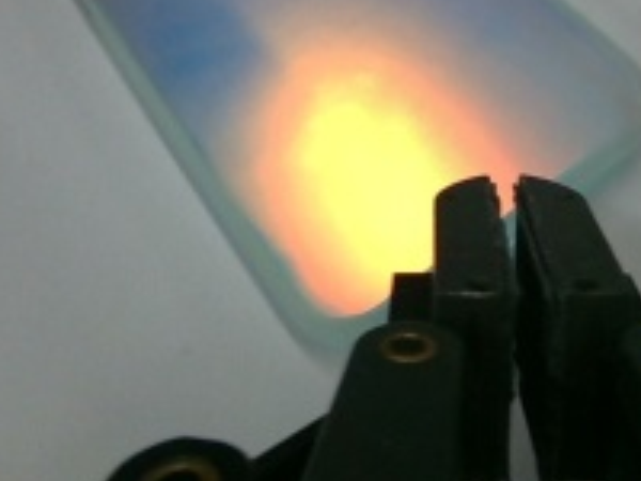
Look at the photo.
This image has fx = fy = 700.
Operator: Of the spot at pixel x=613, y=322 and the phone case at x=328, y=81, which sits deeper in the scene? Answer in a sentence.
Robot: The phone case at x=328, y=81 is further.
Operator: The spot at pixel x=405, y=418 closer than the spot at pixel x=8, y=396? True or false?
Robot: true
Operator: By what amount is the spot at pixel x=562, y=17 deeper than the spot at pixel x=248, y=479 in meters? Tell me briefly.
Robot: 0.074 m.
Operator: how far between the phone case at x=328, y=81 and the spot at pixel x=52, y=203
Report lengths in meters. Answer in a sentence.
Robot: They're about 0.057 m apart.
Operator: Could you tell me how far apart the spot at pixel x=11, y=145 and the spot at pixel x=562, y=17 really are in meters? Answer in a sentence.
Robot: The distance is about 0.114 m.
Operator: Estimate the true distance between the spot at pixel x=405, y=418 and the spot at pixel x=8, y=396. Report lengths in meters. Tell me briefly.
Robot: approx 0.089 m
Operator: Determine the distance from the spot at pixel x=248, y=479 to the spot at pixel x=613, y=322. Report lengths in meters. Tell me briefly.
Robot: Estimated: 0.038 m.
